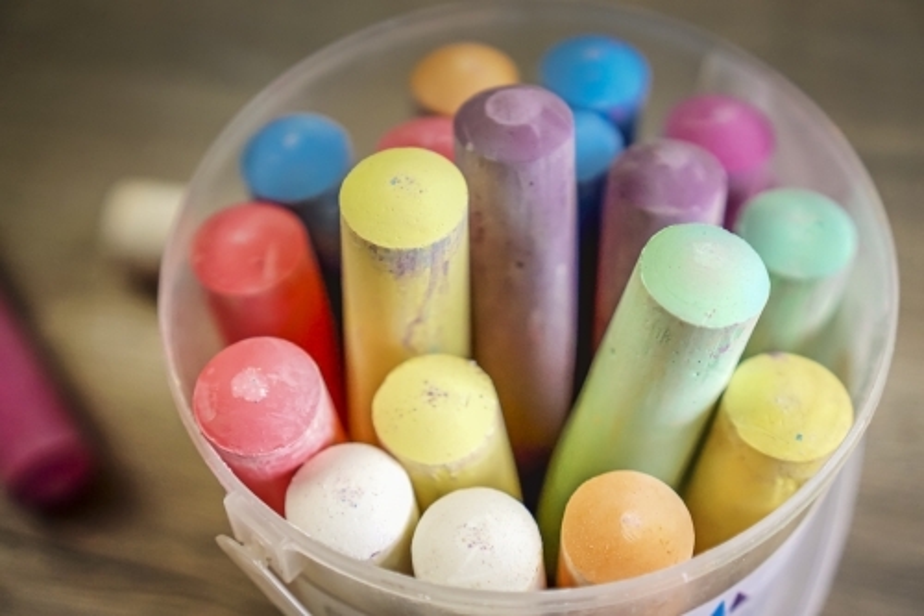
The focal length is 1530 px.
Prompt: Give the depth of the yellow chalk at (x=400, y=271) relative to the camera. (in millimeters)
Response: 277 mm

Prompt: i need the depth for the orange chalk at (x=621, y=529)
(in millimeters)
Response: 269 mm

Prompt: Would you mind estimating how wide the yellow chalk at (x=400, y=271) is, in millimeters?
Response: 23 mm

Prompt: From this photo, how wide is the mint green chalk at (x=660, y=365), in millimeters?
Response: 22 mm

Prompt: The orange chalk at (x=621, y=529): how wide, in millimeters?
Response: 24 mm

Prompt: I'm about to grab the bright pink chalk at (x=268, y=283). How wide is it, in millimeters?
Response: 24 mm

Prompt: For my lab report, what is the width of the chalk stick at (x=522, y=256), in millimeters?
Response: 19 mm

